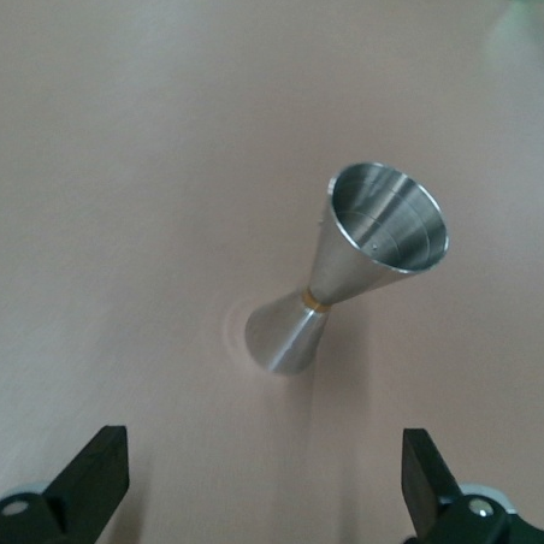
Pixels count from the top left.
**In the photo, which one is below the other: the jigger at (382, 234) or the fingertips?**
the fingertips

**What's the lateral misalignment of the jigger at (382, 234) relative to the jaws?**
right 44 mm

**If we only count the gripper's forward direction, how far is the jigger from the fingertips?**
27 mm

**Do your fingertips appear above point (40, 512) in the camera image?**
yes

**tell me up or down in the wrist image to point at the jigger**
up

